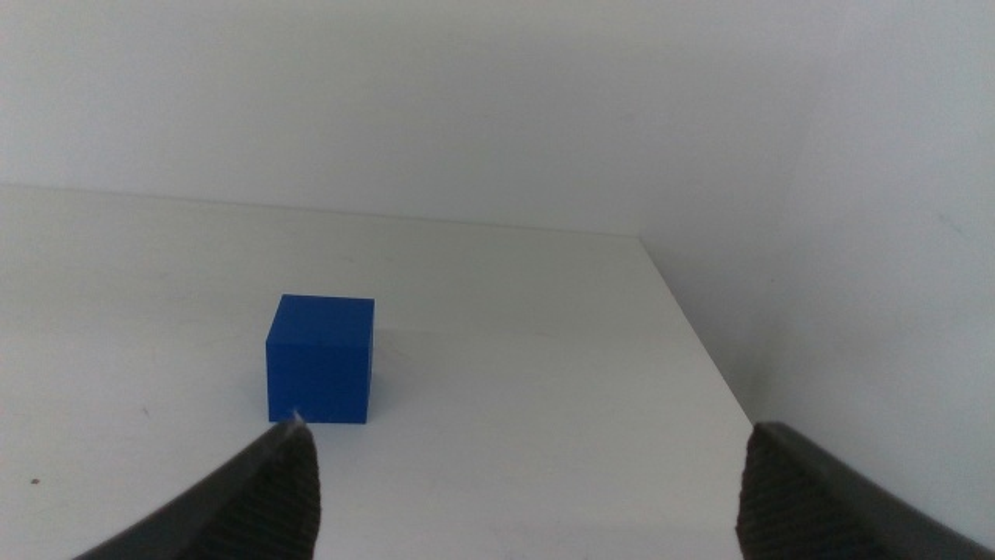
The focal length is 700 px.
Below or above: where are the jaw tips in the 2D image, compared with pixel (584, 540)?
In the 2D image, the jaw tips are above pixel (584, 540).
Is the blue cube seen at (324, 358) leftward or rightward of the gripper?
Looks like left.
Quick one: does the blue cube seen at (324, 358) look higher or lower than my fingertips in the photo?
The blue cube seen at (324, 358) is higher in the photo.
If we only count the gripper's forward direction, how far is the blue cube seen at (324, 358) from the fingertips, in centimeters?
Something like 22.6cm.
